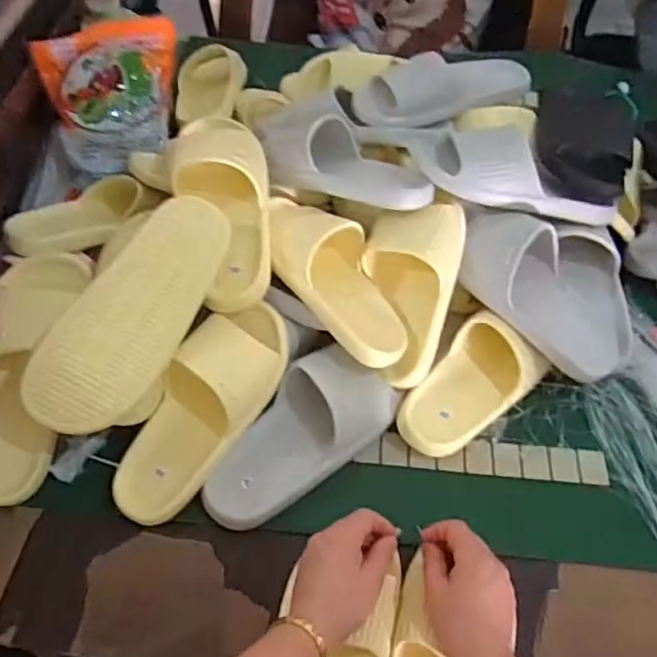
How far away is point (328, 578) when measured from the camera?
48.1 cm

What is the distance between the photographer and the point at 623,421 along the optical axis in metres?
0.680

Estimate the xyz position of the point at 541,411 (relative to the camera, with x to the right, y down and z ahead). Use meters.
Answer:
(0.243, 0.095, 0.689)

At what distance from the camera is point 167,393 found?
2.066 ft

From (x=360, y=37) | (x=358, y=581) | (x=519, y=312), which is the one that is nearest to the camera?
(x=358, y=581)

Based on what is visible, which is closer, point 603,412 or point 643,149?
point 603,412

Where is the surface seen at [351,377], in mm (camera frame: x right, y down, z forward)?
(25, 54, 661)

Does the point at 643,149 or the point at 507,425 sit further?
the point at 643,149

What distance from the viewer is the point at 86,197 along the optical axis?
0.777m

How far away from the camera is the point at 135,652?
0.556 meters

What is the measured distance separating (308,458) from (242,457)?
0.230 ft

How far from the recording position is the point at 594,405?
69.1cm

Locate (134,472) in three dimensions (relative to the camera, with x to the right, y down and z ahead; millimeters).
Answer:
(-196, 145, 608)

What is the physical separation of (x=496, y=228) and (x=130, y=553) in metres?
0.521

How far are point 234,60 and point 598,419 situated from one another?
2.498 ft

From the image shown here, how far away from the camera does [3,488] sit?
0.618 metres

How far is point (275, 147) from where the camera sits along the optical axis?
2.792 feet

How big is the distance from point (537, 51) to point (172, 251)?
818 mm

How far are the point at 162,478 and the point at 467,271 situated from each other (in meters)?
0.413

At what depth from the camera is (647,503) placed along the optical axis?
2.065 ft

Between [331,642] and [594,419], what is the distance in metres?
0.396

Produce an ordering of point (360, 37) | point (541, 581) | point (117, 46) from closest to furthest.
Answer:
1. point (541, 581)
2. point (117, 46)
3. point (360, 37)

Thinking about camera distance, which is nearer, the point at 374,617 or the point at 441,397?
the point at 374,617
